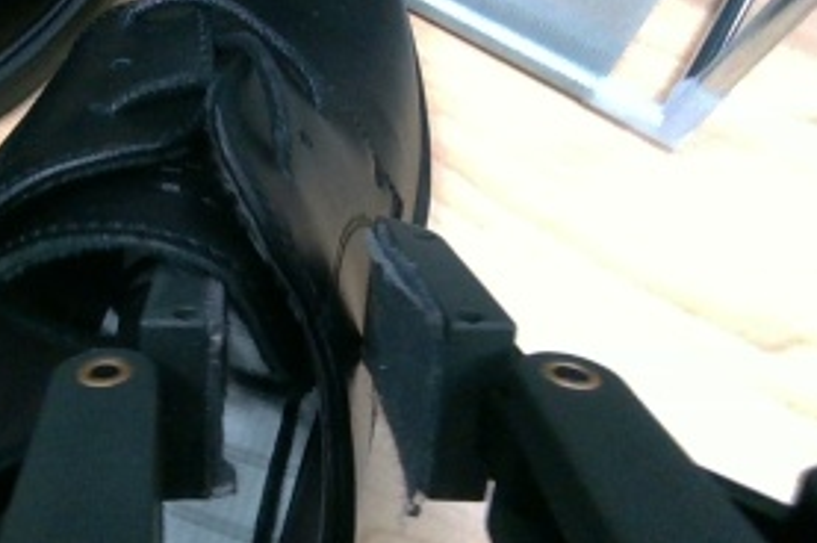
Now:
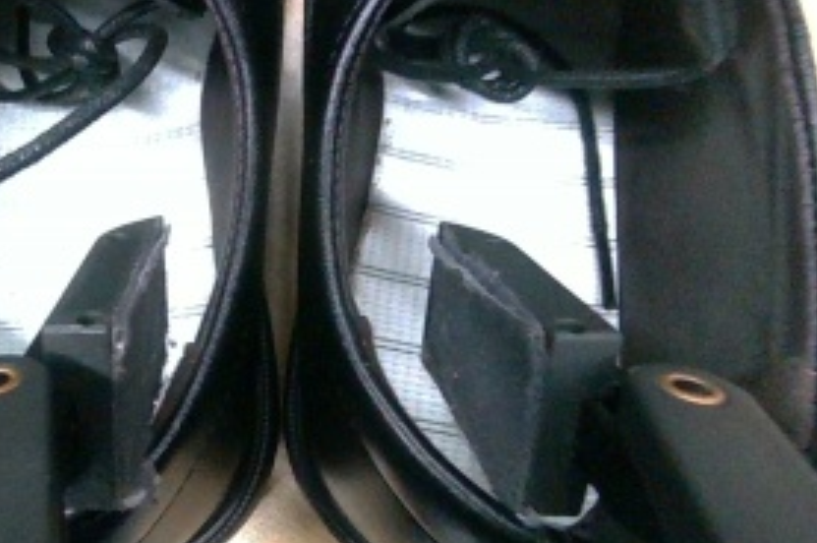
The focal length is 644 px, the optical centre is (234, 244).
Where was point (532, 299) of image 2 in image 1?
on the gripper
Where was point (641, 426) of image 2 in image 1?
on the gripper
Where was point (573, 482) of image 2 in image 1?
on the gripper
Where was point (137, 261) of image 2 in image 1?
moved
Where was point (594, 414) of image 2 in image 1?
on the gripper
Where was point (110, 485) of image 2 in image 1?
on the gripper
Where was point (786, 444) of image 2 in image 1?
on the gripper
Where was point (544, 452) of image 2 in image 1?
on the gripper
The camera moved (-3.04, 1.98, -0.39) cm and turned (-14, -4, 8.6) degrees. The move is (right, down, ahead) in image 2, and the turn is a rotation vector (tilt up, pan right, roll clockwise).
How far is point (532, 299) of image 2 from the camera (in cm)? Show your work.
Same point in image 1: it moves with the camera, so can't triangulate
Depth by eye: about 7.8 cm
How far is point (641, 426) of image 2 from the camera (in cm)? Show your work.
Same point in image 1: it moves with the camera, so can't triangulate
Depth by eye: about 6.3 cm
